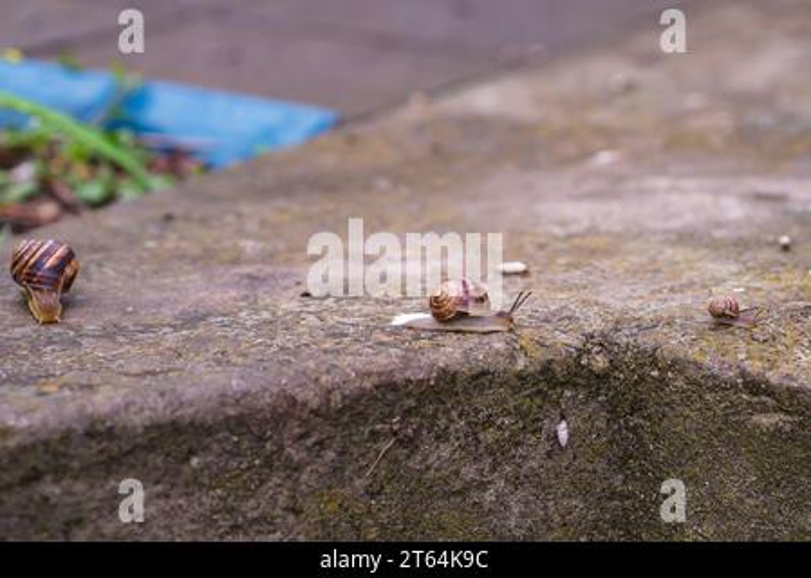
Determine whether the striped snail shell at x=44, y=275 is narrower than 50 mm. yes
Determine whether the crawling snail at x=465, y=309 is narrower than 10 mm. no
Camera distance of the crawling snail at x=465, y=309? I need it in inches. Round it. ~26 in
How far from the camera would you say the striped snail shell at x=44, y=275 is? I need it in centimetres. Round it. ~67 cm
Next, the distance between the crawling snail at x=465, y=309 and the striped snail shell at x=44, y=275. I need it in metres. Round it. ~0.17 m
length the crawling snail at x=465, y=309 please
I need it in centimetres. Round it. ~5 cm
